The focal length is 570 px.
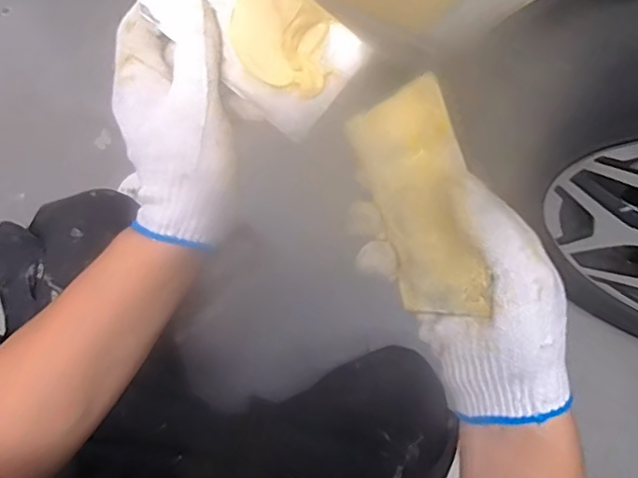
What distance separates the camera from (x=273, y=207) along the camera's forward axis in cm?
95.3

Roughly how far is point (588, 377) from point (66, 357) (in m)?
0.934

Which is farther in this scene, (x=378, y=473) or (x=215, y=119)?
(x=378, y=473)

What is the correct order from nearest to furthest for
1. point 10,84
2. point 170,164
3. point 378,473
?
point 170,164
point 378,473
point 10,84

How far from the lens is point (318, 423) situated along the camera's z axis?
0.705 meters

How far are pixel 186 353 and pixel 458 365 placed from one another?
0.698 metres

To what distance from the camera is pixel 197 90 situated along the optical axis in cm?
33.0

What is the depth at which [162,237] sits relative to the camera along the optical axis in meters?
0.351

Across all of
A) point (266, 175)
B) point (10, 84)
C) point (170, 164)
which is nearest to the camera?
point (170, 164)

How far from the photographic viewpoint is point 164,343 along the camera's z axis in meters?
0.684

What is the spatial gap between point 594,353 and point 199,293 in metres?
0.686

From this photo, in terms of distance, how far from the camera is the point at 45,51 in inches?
40.51

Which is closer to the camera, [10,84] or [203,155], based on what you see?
[203,155]

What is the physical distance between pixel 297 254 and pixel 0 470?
661 millimetres

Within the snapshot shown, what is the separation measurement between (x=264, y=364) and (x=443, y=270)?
699mm

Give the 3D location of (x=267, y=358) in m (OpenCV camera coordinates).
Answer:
(-0.089, 0.204, 0.993)

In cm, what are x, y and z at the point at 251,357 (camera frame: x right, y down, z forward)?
(-11.6, 20.2, 98.9)

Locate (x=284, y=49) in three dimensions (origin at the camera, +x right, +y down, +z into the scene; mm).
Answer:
(-21, -115, 340)

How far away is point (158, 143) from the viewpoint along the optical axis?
0.332 m

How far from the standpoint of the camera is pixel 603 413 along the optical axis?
103.6 cm

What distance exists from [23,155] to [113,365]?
76.4cm

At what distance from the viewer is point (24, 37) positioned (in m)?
1.040

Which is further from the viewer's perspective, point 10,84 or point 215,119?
point 10,84
